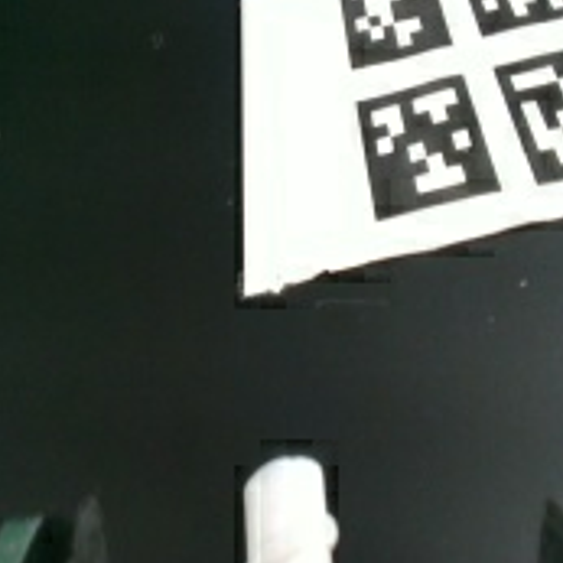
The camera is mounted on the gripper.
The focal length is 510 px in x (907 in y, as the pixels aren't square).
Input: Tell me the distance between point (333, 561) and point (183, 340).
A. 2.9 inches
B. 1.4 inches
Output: A. 2.9 inches
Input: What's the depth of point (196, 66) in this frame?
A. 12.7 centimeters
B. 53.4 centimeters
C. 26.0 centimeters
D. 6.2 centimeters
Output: C. 26.0 centimeters
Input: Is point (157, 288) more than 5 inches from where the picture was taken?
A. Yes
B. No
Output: A. Yes
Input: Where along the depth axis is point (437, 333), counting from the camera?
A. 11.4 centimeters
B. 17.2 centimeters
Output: B. 17.2 centimeters
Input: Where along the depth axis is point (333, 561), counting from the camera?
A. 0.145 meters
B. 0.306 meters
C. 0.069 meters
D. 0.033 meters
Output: A. 0.145 meters
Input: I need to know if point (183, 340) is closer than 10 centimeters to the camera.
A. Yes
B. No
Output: B. No
